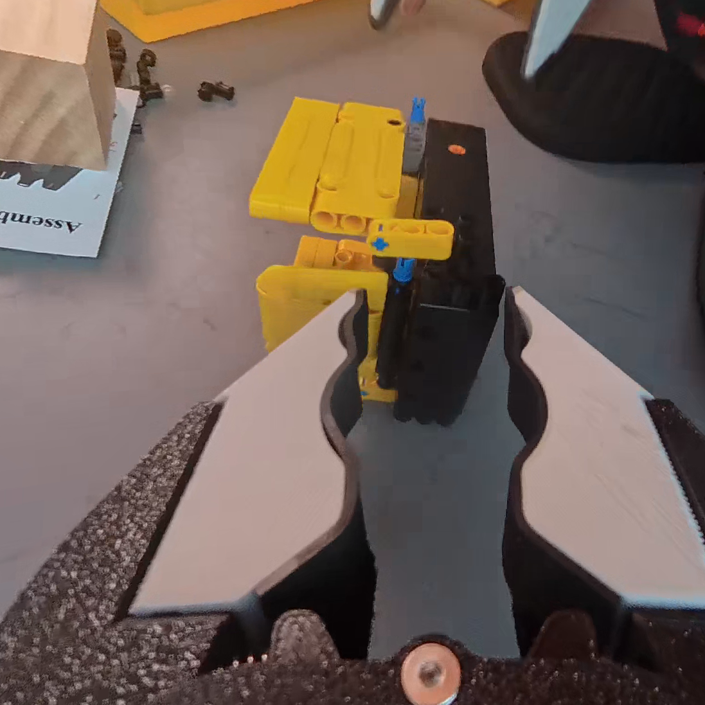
### camera to the brick assembly at pixel (375, 238) distance pls
Report lengths in cm.
13.9 centimeters

### What is the distance between the table at pixel (28, 398) and the brick assembly at pixel (375, 238), measured point to point in cm?
13.5 centimeters

### ok so the wood block at pixel (5, 58) and the surface at (403, 612), which one is further away from the camera in this shot
the wood block at pixel (5, 58)

### i need the depth for the table at pixel (28, 398)
Report lengths in cm.
19.8 centimeters

### farther from camera: the surface at (391, 369) or the surface at (531, 463)?
the surface at (391, 369)

### Depth-wise, which is further back, the surface at (57, 236) or the surface at (614, 477)?
the surface at (57, 236)

### distance from camera to the surface at (501, 613) in cm?
16.9 centimeters

